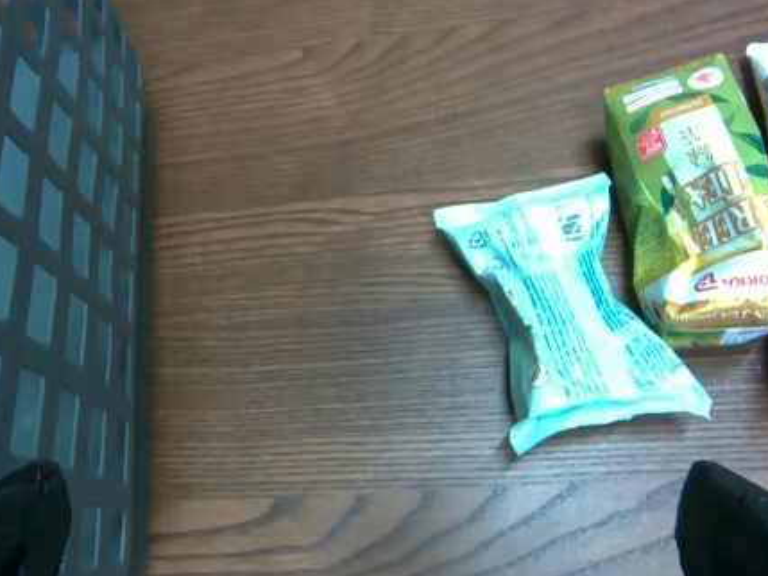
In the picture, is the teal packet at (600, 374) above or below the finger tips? The teal packet at (600, 374) appears above the finger tips in the picture.
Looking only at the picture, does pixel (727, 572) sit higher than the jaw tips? No.
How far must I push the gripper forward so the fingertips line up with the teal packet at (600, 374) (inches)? I'd say 5.1 in.
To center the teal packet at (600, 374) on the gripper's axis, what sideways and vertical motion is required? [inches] Move the gripper 3.9 in to the right and 2.6 in down.
